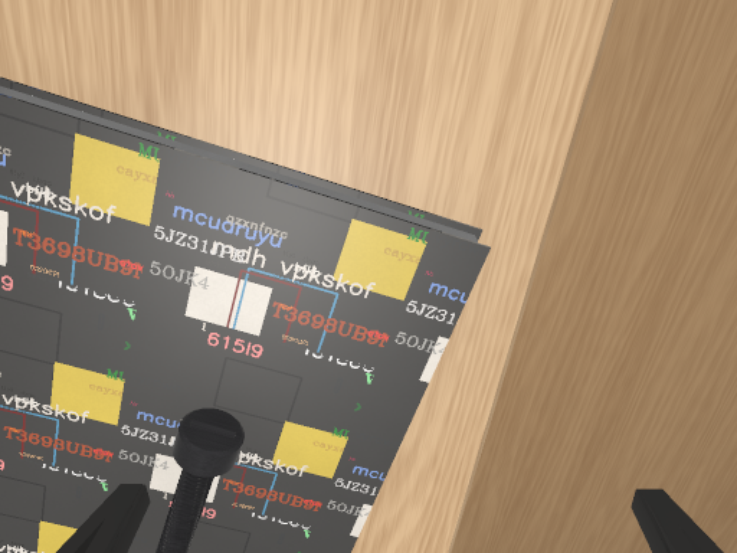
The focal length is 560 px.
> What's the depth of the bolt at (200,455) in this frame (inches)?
~6.1 inches
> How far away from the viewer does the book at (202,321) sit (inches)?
~6.2 inches
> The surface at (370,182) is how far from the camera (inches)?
~6.0 inches
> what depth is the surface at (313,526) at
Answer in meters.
~0.193 meters
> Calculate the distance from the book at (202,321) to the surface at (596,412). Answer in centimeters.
~98.5 centimeters
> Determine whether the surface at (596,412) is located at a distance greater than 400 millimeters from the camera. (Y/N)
Y
